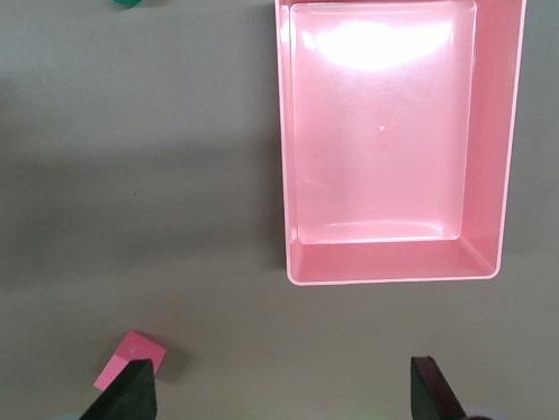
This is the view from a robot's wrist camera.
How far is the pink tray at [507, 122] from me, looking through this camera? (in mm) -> Somewhere near 437 mm.
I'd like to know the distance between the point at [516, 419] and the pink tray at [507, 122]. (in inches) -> Around 19.5 in.
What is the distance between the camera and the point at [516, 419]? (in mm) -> Around 658 mm.
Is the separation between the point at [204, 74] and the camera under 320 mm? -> nope
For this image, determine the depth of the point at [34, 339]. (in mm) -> About 658 mm.
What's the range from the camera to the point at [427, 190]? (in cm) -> Close to 55.5 cm.
